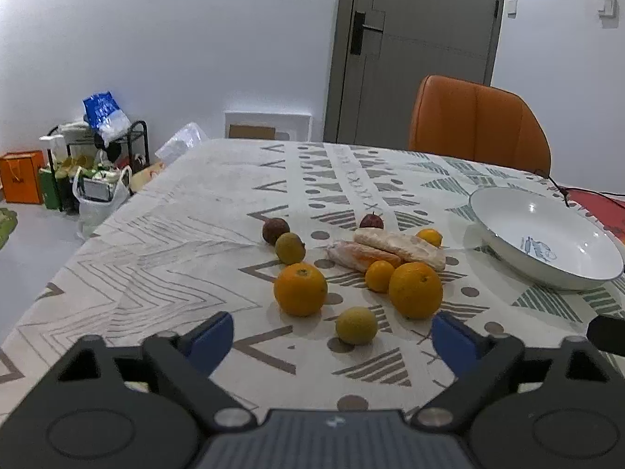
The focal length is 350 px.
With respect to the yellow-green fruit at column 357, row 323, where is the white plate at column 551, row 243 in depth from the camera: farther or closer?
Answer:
farther
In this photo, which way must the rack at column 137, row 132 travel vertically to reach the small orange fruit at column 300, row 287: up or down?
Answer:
down
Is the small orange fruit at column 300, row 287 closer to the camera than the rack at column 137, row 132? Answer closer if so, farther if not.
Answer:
closer
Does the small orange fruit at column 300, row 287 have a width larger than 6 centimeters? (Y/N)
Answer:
N
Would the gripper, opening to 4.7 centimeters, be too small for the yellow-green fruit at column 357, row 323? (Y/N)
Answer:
N
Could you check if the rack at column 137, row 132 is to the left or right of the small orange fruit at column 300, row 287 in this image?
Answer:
left
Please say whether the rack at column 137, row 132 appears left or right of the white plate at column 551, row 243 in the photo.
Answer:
left
